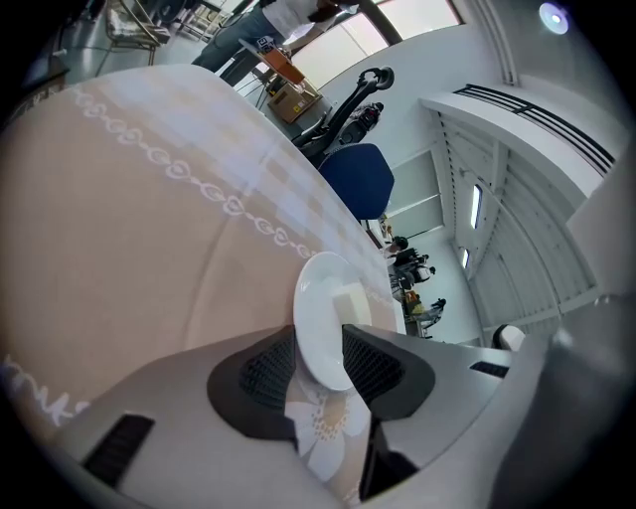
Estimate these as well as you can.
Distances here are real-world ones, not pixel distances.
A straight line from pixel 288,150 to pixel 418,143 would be 400 cm long.
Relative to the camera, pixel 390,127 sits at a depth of 238 cm.
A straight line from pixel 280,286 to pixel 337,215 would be 18 cm long.
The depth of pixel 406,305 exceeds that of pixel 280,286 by 341 cm.
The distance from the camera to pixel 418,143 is 255 cm.
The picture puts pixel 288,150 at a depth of 20 cm.
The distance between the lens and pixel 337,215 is 26 cm.
